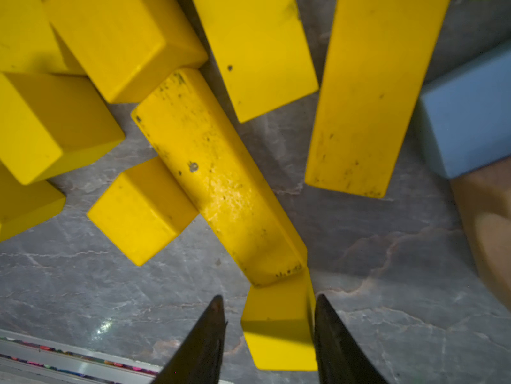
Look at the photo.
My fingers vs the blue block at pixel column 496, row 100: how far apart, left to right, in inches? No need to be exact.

3 in right, approximately.

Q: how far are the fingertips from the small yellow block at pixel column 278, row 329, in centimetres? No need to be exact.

Close to 1 cm.

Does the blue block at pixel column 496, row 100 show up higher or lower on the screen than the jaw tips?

The blue block at pixel column 496, row 100 is higher in the photo.

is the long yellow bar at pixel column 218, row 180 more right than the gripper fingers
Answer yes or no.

No

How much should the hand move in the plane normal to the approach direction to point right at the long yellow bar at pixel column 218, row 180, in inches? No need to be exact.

Shift 1 in left and 2 in up.

